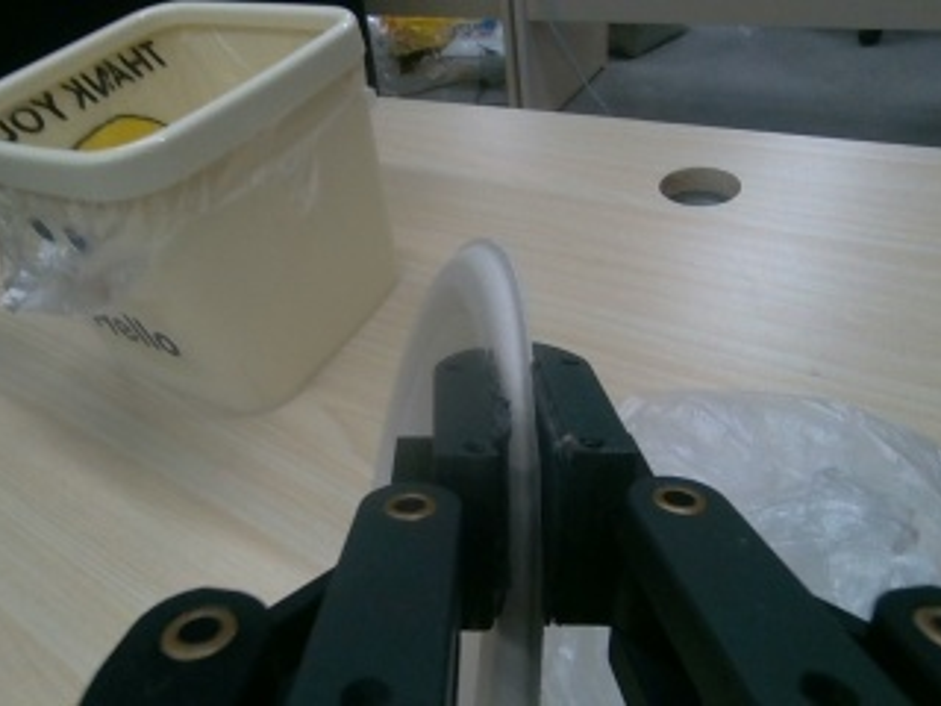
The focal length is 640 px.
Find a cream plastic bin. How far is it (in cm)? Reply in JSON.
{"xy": [163, 160], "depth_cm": 23.0}
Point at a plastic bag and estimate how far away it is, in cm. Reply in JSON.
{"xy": [880, 519], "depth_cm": 19.3}
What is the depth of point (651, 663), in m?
0.07
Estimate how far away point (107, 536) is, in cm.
28.9
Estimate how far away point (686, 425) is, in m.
0.24
